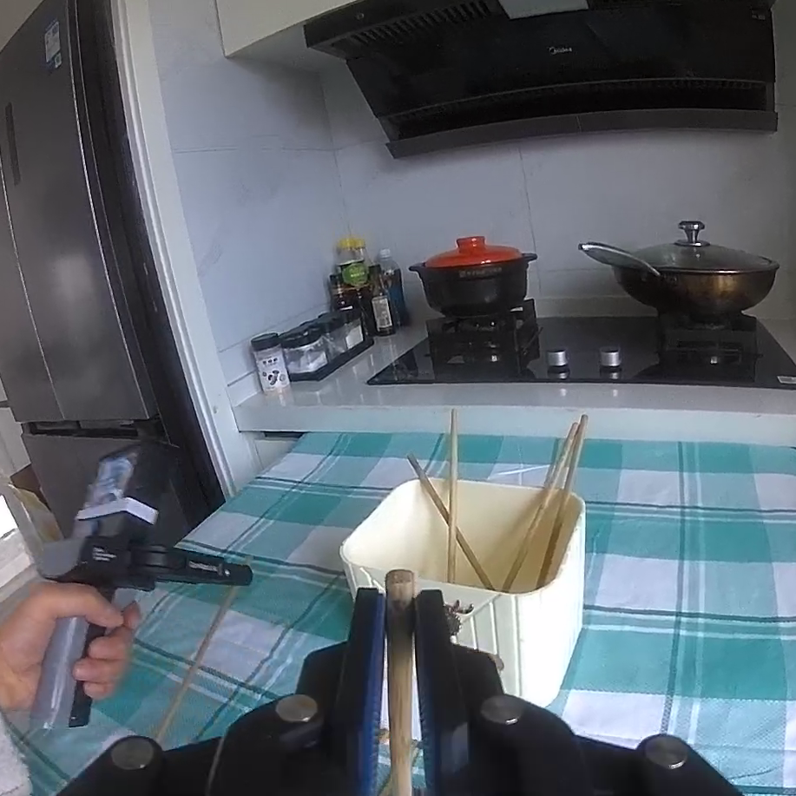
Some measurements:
Vertical direction of the fridge at pixel x=69, y=298 from the teal checked cloth at pixel x=753, y=622 in the frame: up
the depth move for the fridge at pixel x=69, y=298 to reach the teal checked cloth at pixel x=753, y=622, relative to the camera, is closer
The vertical direction in the picture that takes the red-lidded pot at pixel x=479, y=278 to the teal checked cloth at pixel x=753, y=622 is down.
The horizontal direction the fridge at pixel x=69, y=298 must move in the image to reach the red-lidded pot at pixel x=479, y=278 is right.
Pushing the teal checked cloth at pixel x=753, y=622 to the red-lidded pot at pixel x=479, y=278 moves it, in depth from the camera, farther
With the camera unmoved, the horizontal direction the teal checked cloth at pixel x=753, y=622 must move in to be centred is left.
